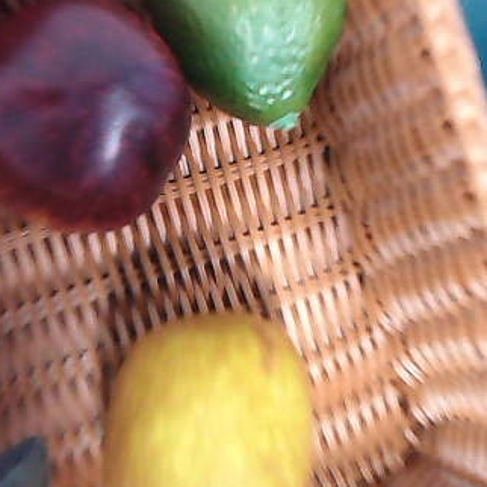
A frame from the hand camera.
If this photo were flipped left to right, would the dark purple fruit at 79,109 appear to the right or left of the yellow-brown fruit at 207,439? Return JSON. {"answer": "right"}
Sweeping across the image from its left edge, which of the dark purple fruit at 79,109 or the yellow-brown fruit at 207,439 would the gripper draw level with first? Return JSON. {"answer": "the dark purple fruit"}
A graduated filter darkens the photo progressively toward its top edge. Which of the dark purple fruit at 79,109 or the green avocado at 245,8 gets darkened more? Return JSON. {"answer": "the green avocado"}
